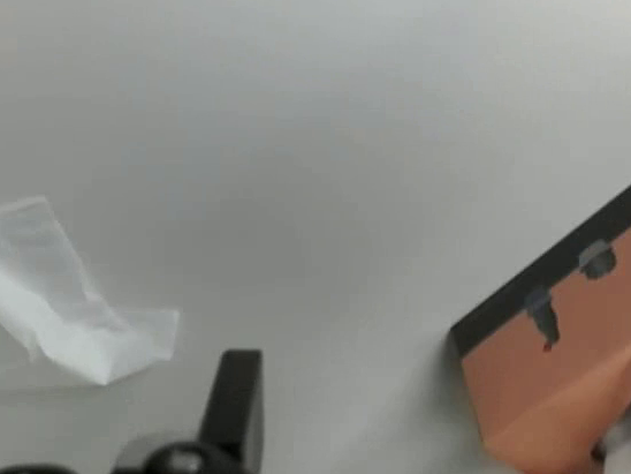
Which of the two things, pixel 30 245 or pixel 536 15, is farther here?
pixel 30 245

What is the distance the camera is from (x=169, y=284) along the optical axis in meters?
0.578

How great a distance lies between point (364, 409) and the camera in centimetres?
64.1

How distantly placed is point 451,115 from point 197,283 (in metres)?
0.203

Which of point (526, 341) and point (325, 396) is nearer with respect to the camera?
point (526, 341)

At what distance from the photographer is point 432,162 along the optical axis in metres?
0.536

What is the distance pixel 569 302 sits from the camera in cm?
51.8

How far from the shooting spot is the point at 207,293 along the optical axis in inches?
22.90

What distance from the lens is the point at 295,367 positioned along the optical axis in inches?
24.31

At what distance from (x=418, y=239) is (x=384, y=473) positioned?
223 mm

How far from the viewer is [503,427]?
49.4 cm

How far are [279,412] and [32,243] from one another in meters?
0.219

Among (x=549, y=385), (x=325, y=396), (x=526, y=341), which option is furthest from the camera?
(x=325, y=396)

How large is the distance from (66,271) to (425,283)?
0.799ft

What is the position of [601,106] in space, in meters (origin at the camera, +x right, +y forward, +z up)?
(0.176, 0.520, 0.079)

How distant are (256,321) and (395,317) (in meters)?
0.099

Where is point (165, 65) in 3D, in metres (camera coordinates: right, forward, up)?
(-0.087, 0.501, 0.099)

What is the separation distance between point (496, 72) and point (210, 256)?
0.716 ft

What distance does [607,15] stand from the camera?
0.493 m

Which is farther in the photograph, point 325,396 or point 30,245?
point 325,396

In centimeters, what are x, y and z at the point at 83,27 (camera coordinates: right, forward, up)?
(-13.1, 48.9, 11.8)

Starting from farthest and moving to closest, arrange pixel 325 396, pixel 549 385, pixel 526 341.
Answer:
1. pixel 325 396
2. pixel 526 341
3. pixel 549 385

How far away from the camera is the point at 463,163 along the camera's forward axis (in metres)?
0.537
